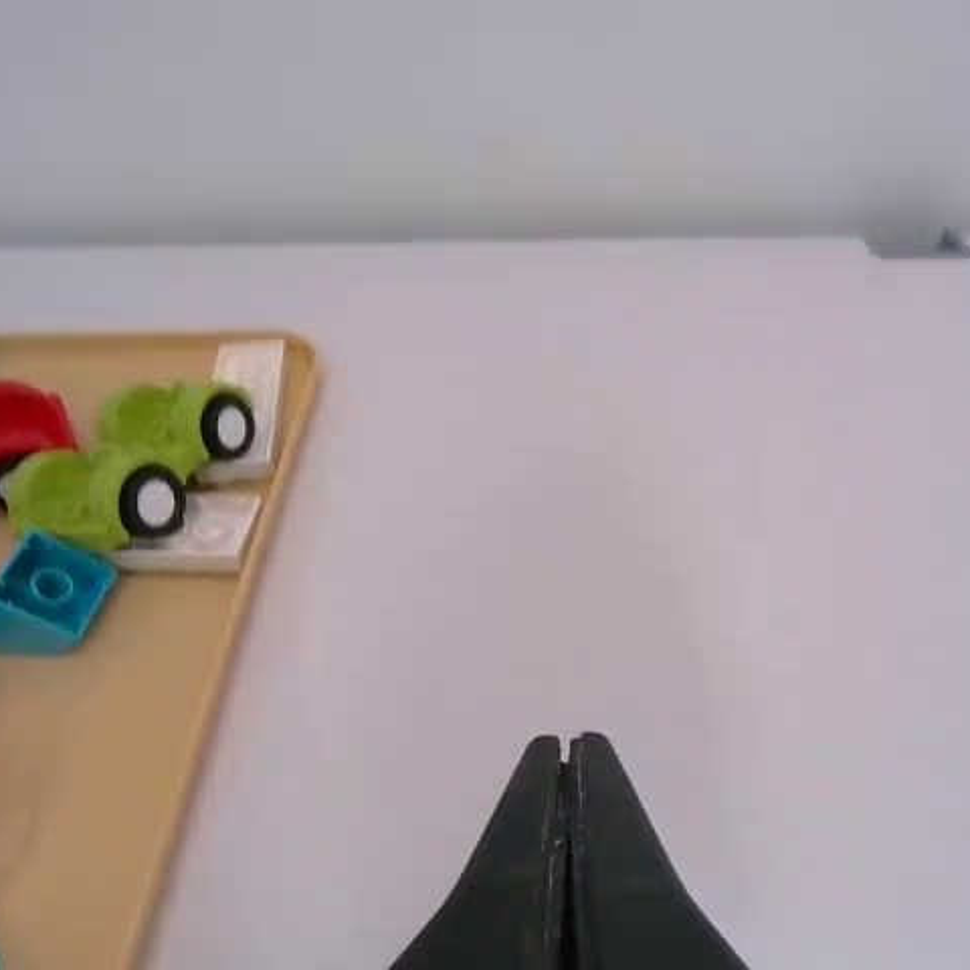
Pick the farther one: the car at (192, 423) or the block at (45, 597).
The car sits farther back.
